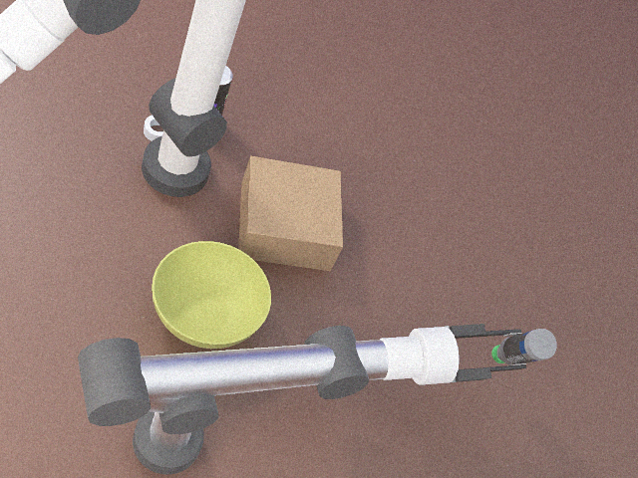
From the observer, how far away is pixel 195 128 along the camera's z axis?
1.459m

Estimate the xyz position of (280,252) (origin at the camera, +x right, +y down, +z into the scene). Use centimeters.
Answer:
(-6.4, 2.2, 154.6)

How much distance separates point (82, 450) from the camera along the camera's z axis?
1302mm

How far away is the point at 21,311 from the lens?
4.583 feet

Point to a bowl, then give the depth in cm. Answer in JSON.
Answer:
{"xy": [210, 294], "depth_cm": 149.9}

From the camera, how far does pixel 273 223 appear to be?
1.523 meters

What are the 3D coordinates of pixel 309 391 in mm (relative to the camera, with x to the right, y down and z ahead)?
(-15, 240, 1451)

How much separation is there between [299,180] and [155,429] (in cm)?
51.9

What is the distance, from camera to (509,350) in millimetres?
1418

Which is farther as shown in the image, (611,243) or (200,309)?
(611,243)

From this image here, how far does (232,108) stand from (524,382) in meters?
0.732

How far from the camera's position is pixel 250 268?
1489 mm

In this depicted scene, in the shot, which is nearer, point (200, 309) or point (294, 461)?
point (294, 461)

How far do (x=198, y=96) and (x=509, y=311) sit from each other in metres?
0.669

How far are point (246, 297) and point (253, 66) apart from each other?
21.59 inches

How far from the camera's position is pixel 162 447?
1.287 m

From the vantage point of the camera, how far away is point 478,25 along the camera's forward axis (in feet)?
6.879

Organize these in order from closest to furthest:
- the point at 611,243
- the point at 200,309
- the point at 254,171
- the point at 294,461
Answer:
1. the point at 294,461
2. the point at 200,309
3. the point at 254,171
4. the point at 611,243
